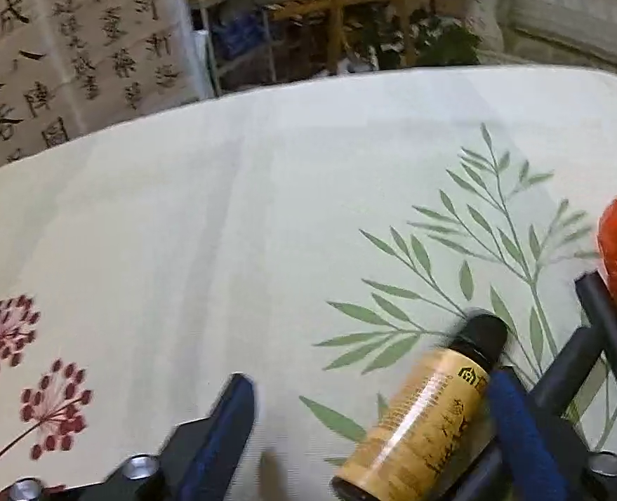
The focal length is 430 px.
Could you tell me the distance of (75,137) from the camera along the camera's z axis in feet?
2.805

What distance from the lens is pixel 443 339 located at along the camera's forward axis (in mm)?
143

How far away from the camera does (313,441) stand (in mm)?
125

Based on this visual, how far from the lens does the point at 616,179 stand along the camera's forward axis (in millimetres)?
188

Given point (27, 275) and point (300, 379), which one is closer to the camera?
point (300, 379)

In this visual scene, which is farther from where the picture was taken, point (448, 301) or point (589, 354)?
point (448, 301)

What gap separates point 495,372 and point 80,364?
15.8 centimetres

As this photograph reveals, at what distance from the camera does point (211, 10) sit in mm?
1205

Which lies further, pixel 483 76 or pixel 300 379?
pixel 483 76

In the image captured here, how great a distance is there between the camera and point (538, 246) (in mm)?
165

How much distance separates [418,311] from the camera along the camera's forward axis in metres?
0.153

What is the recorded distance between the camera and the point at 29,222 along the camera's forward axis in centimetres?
24.2

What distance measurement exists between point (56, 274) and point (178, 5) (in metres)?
0.951

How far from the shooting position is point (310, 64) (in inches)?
56.36

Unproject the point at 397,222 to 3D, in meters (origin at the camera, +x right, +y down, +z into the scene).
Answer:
(0.039, -0.012, 0.187)

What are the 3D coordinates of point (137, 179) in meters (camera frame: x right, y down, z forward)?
(-0.106, -0.044, 0.248)

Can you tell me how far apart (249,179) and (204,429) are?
0.158m

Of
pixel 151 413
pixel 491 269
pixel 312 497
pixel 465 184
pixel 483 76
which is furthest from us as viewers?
pixel 483 76

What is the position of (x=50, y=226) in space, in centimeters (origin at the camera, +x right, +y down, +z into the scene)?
(-16.2, -1.6, 23.3)

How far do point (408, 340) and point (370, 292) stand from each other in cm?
2.6

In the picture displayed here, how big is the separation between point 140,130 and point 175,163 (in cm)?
7.3

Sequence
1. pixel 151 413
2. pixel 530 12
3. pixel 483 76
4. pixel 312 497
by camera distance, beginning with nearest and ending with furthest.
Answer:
pixel 312 497 → pixel 151 413 → pixel 483 76 → pixel 530 12

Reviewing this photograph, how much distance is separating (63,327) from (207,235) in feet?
0.271
